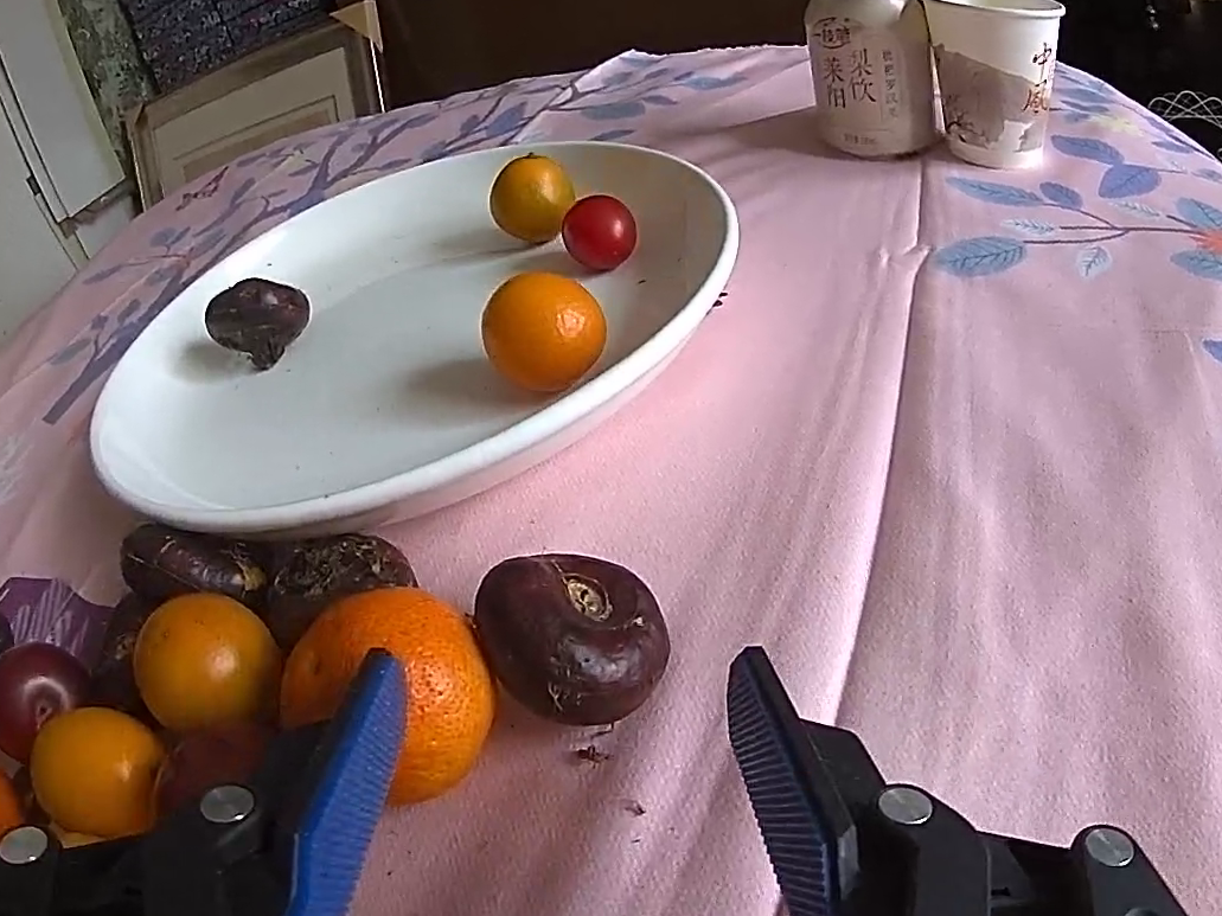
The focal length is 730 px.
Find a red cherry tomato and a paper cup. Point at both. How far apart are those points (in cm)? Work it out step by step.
Red cherry tomato: at (601, 230), depth ≈ 26.4 cm
Paper cup: at (996, 43), depth ≈ 24.1 cm
Offset across the image ≈ 20.3 cm
Depth offset = 26.4 - 24.1 = 2.3 cm
Total distance = √(offset across the image² + depth offset²) = √(20.3² + 2.3²) = 20.4 cm
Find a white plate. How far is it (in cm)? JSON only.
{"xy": [384, 417], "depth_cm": 24.1}
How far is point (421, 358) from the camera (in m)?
0.264
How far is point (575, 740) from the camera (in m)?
0.151
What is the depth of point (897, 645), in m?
0.143
